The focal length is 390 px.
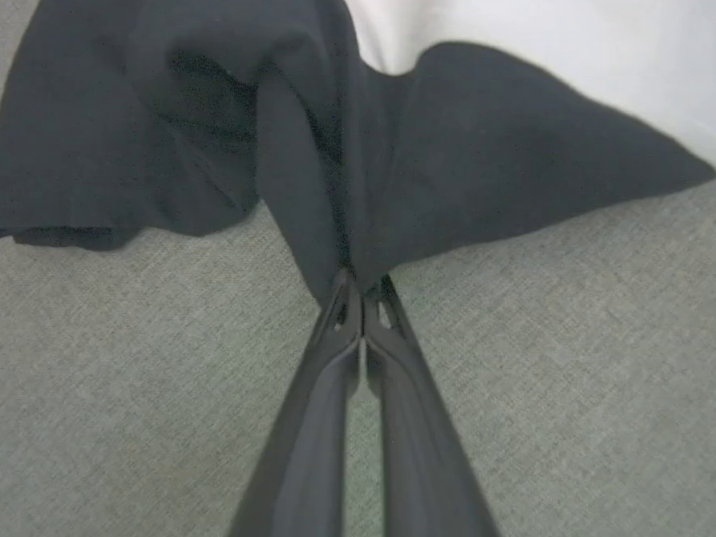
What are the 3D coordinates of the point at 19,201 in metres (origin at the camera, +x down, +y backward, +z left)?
(-0.026, -0.146, 0.133)

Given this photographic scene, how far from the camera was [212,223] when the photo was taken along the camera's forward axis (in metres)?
0.144

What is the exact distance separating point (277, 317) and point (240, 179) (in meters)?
0.054

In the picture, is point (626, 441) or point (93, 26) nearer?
point (626, 441)

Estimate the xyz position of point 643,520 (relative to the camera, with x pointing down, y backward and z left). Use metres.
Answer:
(0.084, -0.131, -0.094)

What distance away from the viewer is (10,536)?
0.139 metres

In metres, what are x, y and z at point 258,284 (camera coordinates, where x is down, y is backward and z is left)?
(0.006, -0.138, 0.035)

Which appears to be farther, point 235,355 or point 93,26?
point 93,26

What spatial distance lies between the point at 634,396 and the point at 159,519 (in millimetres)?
166

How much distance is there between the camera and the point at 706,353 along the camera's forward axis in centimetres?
13.1

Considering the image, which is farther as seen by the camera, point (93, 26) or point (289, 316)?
point (93, 26)

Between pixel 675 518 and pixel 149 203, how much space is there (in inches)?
8.46

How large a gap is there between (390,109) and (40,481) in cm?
18.7

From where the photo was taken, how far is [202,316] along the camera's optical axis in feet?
0.456

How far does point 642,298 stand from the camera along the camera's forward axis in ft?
0.432

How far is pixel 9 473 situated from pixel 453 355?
170 mm

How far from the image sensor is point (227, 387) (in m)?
0.136

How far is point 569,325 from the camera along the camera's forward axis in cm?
13.2

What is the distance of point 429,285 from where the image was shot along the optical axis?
0.444 ft

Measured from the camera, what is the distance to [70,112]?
0.495 feet

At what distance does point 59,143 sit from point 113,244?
4.8cm
